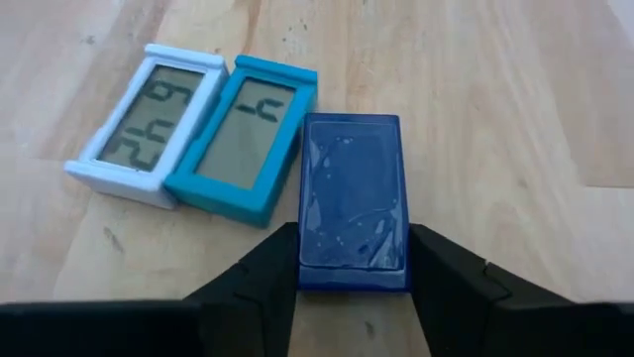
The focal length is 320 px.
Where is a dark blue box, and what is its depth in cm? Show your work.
Position in the image: (353, 198)
Edge pixels: (354, 114), (354, 290)
Apparent span = 290 − 114 = 176 px
Actual span ≈ 5.9 cm
Depth = focal length × actual span ÷ apparent span = 320 × 5.9 ÷ 176 = 10.7 cm
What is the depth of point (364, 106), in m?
0.141
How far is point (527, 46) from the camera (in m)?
0.158
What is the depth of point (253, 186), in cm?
10.7
